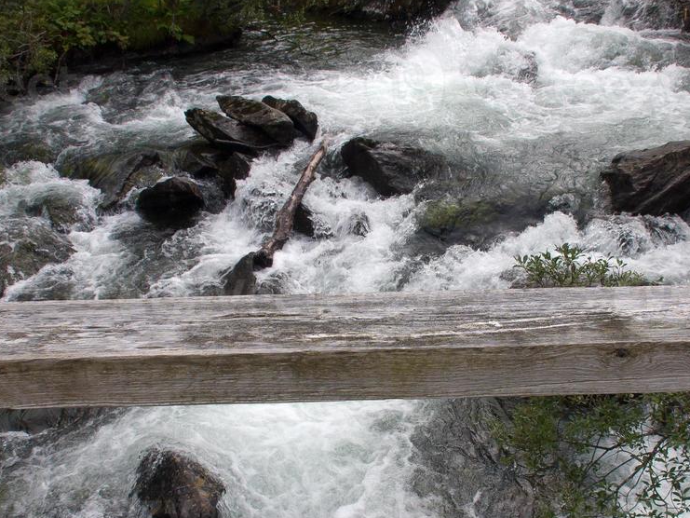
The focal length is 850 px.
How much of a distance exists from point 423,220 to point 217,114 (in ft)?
10.7

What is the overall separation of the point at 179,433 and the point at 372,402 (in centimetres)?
163

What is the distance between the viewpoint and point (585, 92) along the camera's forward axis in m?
12.5

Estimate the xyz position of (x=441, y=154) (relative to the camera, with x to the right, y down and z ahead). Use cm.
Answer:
(121, -129, 1063)

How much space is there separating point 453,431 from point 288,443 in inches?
51.1

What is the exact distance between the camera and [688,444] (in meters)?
3.55

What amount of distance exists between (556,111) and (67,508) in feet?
28.4

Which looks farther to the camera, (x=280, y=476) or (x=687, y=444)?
(x=280, y=476)

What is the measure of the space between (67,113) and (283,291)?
18.5 ft

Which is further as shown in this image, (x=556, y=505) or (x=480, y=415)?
(x=480, y=415)

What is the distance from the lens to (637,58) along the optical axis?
13073mm

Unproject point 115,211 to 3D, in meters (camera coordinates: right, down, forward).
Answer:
(-2.64, -0.53, 10.07)

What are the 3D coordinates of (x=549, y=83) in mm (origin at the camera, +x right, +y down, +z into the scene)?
(3096, -2630, 12883)

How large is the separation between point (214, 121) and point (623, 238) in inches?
206

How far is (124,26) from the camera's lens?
14.0 metres

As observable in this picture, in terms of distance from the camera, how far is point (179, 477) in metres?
5.78

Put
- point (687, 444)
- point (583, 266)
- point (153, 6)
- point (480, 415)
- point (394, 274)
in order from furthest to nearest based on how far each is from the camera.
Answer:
point (153, 6), point (394, 274), point (480, 415), point (583, 266), point (687, 444)

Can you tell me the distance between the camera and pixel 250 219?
983 cm

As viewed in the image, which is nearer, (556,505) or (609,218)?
(556,505)

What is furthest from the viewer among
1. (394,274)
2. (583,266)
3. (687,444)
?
(394,274)

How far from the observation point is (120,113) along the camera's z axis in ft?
40.3

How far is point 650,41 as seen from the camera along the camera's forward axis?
13460 millimetres

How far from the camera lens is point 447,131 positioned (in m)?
11.3
